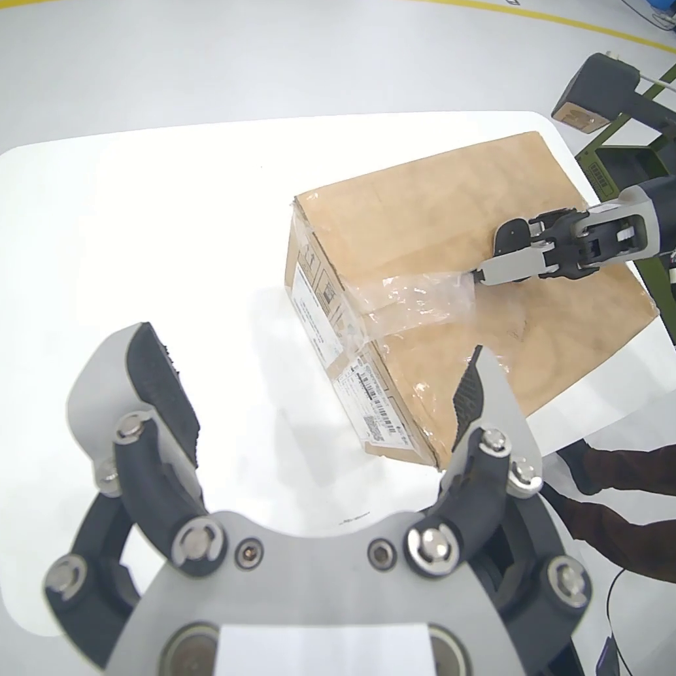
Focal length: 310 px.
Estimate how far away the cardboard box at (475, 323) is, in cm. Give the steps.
Actual size ≈ 23.8 cm
Edges: (380, 171), (531, 412)
Size in the image = √((531 − 380)² + (412 − 171)²) = 284 px
Depth = focal length × actual size / size in the image = 310 × 23.8 / 284 = 26.0 cm
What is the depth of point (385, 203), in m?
0.263
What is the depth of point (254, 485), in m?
0.329
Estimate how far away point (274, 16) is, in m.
1.537
